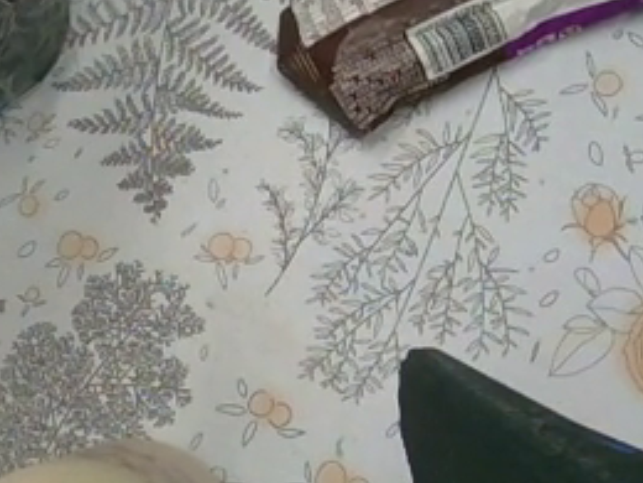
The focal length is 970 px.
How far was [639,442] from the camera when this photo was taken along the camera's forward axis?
0.36m

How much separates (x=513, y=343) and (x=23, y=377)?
0.18 metres

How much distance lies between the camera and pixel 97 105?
0.38m

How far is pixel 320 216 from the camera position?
0.37 metres

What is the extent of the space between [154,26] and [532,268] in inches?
6.67

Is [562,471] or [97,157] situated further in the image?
[97,157]

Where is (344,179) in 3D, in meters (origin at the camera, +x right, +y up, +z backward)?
(0.008, 0.023, -0.372)

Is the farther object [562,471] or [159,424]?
[159,424]

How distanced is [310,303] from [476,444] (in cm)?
24.4

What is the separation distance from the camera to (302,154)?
1.226 feet

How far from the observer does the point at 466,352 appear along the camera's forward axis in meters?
0.36

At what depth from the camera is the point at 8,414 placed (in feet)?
1.20

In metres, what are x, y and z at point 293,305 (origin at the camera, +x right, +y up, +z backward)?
(-0.011, -0.024, -0.367)

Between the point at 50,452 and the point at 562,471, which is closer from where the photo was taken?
the point at 562,471

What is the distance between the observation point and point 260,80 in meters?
0.38

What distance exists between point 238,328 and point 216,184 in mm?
55

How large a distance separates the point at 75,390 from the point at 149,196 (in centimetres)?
8.0

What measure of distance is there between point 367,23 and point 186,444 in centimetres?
16.7

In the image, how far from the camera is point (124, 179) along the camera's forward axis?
0.38m

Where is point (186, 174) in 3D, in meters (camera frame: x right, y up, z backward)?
(-0.052, 0.026, -0.374)

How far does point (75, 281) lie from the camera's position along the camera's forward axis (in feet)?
1.22
